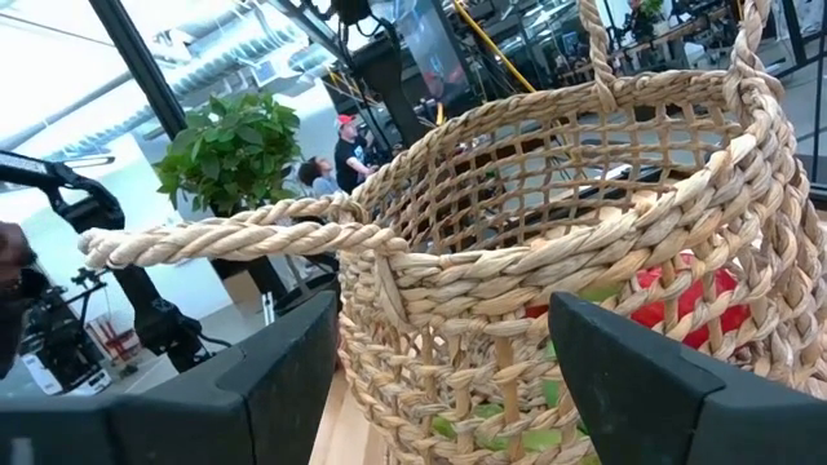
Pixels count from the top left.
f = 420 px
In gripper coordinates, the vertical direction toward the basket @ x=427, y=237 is down.
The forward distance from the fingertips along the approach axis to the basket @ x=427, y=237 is 28.2 cm.
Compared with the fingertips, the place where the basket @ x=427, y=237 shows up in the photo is higher.
